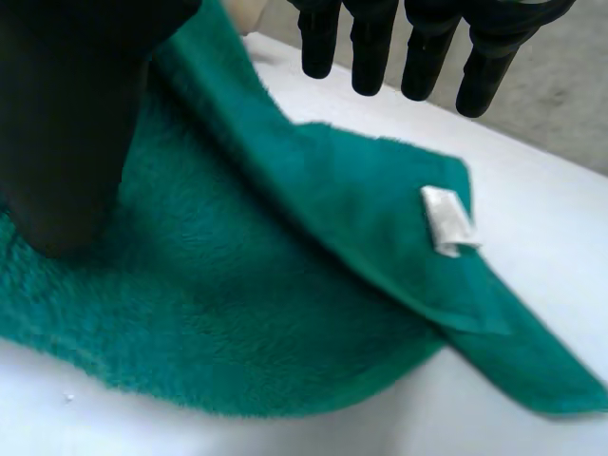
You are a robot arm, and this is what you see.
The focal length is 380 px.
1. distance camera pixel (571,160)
53.3 cm.
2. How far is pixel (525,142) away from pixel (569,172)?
8.6 cm.
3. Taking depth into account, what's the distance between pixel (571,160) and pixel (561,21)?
18.6 cm.
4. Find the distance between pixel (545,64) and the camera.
51.0 cm.
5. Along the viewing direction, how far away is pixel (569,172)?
49.6 cm.
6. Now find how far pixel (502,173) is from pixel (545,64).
18.7 cm.
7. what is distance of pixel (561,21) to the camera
48.2 cm.
